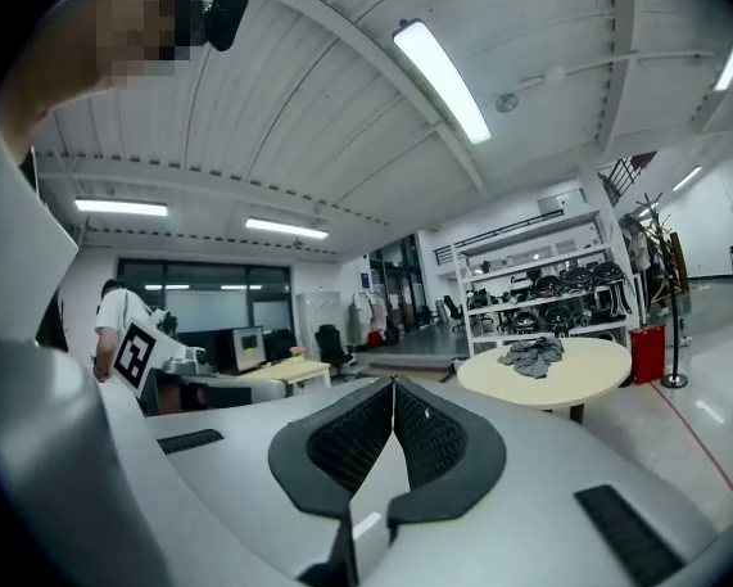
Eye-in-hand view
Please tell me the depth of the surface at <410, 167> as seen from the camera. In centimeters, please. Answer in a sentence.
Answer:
From the viewpoint of this photo, the surface at <410, 167> is 205 centimetres away.
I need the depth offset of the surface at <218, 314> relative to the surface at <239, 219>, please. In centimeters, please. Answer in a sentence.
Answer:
The surface at <218, 314> is farther from the camera than the surface at <239, 219> by 74 centimetres.
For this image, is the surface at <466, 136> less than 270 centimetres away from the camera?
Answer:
yep
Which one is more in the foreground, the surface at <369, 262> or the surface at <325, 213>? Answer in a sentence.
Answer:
Of the surface at <369, 262> and the surface at <325, 213>, the camera is closer to the surface at <325, 213>.
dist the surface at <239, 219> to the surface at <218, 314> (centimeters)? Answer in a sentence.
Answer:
The vector from the surface at <239, 219> to the surface at <218, 314> has a length of 196 centimetres.
